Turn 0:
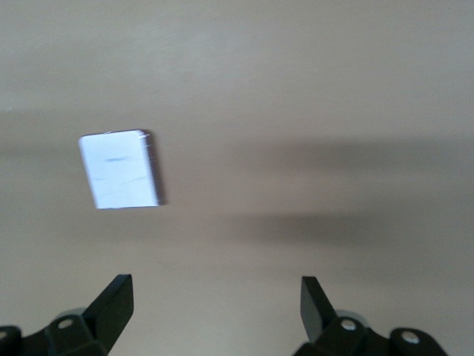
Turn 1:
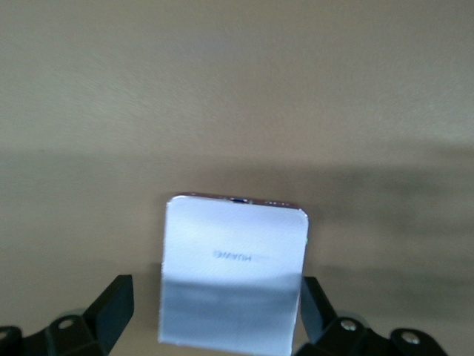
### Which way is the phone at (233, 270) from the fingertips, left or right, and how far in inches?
Right: 0.3 in

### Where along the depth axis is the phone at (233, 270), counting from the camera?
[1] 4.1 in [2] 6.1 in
[2] 6.1 in

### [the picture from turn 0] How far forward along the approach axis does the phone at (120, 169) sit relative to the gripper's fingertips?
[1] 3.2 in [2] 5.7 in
[2] 5.7 in

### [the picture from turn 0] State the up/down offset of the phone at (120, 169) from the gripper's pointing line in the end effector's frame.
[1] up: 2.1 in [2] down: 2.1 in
[1] up: 2.1 in

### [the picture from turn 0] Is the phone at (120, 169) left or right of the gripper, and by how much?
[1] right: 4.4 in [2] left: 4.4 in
[2] left: 4.4 in

